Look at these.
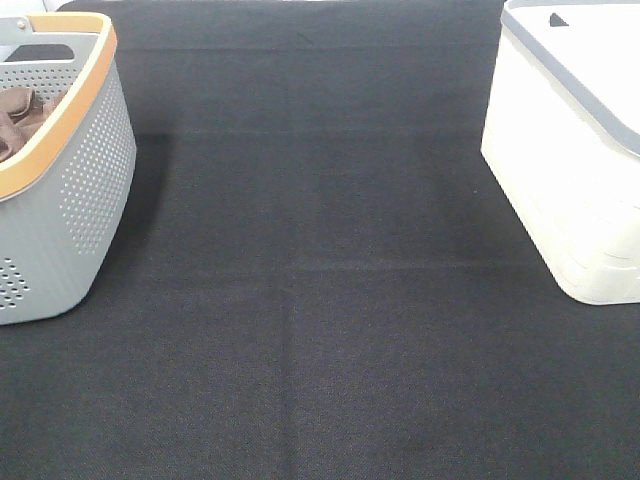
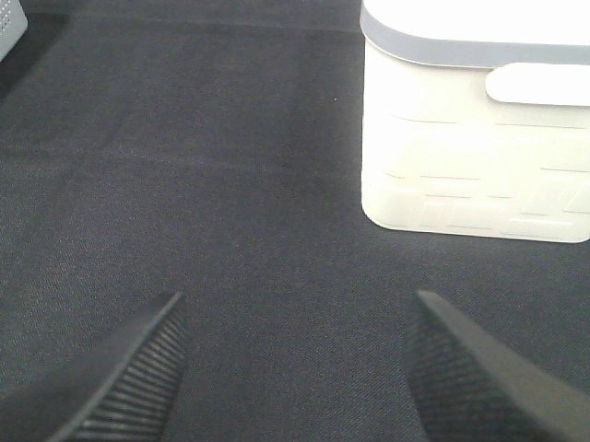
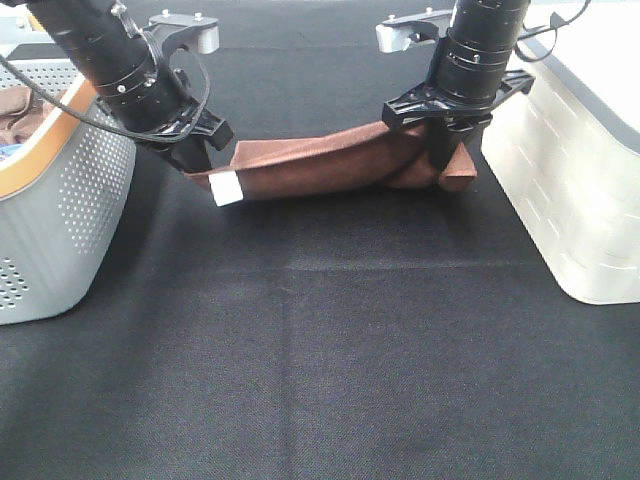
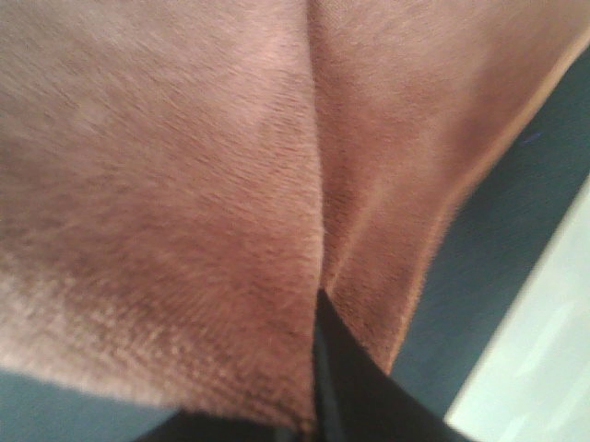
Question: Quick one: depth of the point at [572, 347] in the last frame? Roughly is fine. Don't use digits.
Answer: Twenty-five centimetres.

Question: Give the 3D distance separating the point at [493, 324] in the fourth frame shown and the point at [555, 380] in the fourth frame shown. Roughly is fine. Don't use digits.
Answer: Five centimetres.

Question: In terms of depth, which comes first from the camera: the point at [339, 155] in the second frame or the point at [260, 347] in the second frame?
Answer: The point at [260, 347] in the second frame.

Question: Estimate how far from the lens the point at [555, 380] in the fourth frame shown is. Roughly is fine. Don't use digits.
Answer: Twenty-six centimetres.

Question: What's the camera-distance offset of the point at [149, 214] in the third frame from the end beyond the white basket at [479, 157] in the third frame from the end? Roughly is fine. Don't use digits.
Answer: Twelve centimetres.

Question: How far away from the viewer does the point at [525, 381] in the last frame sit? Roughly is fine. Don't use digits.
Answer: Twenty-six centimetres.

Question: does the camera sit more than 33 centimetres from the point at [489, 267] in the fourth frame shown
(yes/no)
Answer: No.

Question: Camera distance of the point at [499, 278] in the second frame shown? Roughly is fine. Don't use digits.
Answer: Forty-one centimetres.

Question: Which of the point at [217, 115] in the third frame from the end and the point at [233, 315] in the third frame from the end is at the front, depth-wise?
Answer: The point at [233, 315] in the third frame from the end.

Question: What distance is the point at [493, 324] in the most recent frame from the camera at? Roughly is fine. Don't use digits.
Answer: Twenty-five centimetres.

